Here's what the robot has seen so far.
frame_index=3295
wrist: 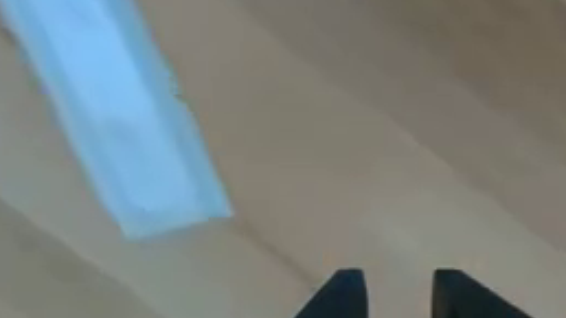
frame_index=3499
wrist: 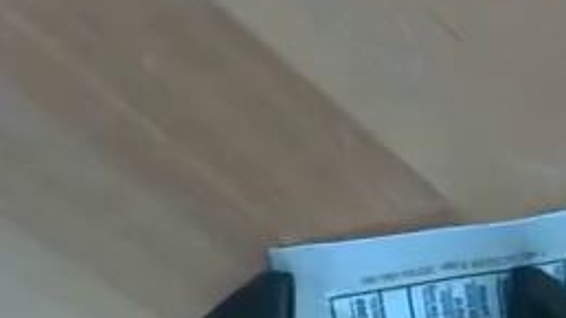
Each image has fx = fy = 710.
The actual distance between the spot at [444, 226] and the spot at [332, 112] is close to 2.2cm.
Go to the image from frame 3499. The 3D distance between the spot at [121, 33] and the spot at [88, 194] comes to 2.1cm.
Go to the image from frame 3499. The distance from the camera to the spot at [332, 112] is 8.5cm.
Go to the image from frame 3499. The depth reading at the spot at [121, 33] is 8.1cm.
